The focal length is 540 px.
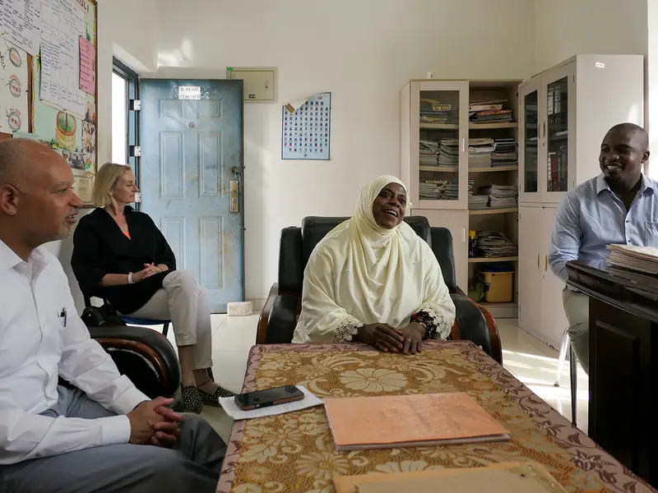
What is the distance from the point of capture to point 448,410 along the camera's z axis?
1106mm

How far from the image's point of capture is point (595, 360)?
175 centimetres

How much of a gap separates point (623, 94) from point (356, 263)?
222 cm

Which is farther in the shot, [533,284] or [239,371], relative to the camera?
[533,284]

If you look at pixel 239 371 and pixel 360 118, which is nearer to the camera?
pixel 239 371

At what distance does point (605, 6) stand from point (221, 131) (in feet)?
9.82

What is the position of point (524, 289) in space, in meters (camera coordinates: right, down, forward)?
(1.49, 0.33, 4.13)

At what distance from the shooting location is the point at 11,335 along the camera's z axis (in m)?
1.21

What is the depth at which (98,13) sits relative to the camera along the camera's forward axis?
3.25 m

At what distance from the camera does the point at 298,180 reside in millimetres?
4773

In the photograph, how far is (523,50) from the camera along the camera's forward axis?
4.72 metres

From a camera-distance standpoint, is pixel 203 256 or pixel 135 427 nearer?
pixel 135 427

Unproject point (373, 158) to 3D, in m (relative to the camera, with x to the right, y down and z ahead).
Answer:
(0.40, -0.78, 4.77)

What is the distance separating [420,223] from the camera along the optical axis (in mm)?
2605

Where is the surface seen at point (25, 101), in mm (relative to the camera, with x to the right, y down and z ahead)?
(-1358, -650, 2371)

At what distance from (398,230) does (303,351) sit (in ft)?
2.99

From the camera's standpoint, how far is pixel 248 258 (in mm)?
4795

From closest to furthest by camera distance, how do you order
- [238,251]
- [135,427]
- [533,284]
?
[135,427] < [533,284] < [238,251]

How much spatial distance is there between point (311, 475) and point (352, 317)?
40.9 inches

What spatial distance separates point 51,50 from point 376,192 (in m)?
1.77

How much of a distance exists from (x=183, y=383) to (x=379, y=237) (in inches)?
49.6

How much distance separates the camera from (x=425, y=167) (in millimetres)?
4408

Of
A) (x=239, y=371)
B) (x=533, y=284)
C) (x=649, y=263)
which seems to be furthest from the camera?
(x=533, y=284)
